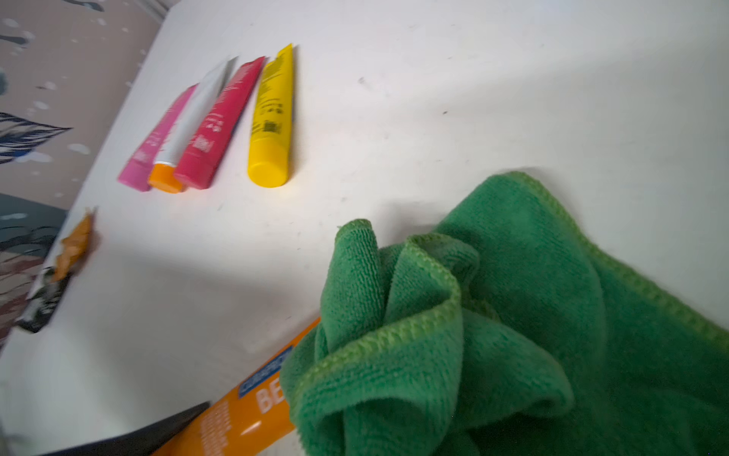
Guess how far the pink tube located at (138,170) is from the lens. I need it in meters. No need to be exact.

0.31 meters

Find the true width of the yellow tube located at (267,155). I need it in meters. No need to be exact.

0.03 meters

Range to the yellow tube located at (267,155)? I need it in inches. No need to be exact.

7 inches

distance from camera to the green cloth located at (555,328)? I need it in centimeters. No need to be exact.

8 centimeters

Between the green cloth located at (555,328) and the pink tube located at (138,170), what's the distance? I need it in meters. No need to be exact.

0.41 meters

